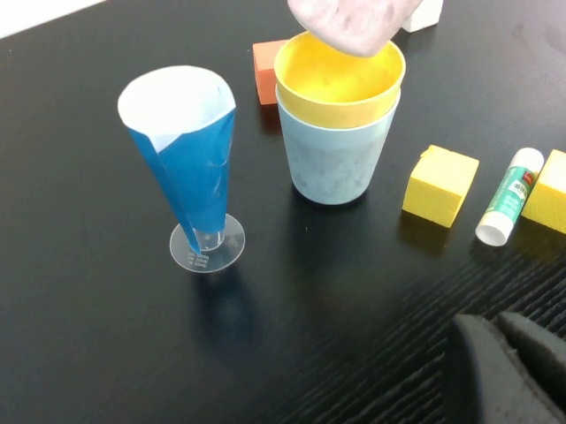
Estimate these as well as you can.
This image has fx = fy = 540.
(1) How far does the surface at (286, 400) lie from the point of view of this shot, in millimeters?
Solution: 301
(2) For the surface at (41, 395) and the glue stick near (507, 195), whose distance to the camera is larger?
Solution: glue stick near (507, 195)
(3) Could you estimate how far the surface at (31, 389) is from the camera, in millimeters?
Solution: 309
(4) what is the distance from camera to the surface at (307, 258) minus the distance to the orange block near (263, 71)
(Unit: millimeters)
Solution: -74
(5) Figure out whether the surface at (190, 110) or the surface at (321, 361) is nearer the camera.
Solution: surface at (190, 110)
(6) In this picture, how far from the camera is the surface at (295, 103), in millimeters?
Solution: 312
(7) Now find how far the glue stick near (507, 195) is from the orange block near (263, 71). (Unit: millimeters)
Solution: 209
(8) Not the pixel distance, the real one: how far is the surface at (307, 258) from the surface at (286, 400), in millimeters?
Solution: 97
